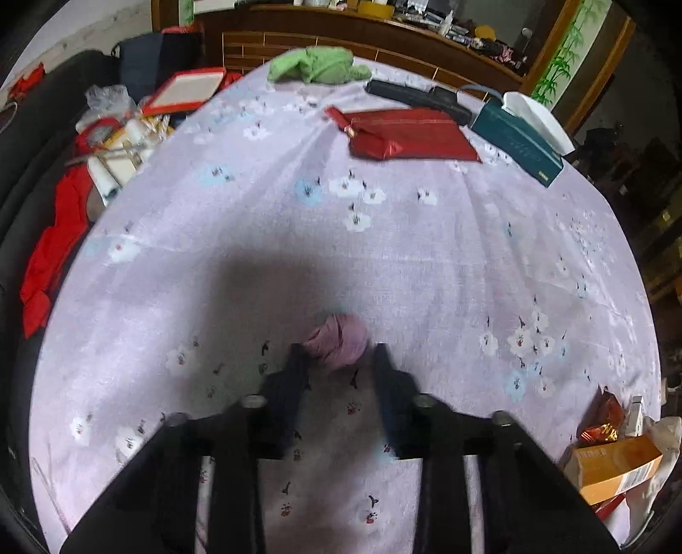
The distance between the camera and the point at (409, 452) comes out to 0.066 metres.
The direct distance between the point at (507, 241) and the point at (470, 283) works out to 0.076 metres.
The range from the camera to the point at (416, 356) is 0.141 metres.
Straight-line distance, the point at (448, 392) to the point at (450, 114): 0.349 metres.
